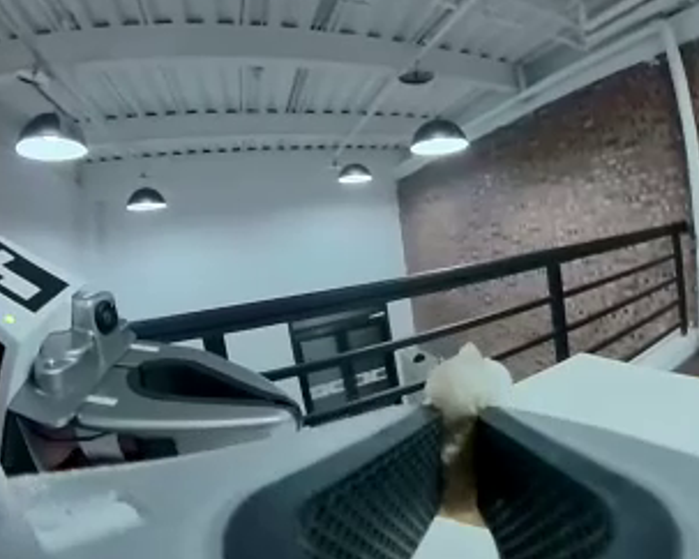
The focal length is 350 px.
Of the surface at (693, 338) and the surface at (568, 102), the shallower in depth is the surface at (693, 338).
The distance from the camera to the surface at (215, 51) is 235 centimeters.
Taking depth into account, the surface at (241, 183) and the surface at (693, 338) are 605 centimeters apart.
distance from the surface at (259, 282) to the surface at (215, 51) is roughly 387 centimeters
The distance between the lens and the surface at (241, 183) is 562 centimeters.
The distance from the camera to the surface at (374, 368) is 668 centimeters.
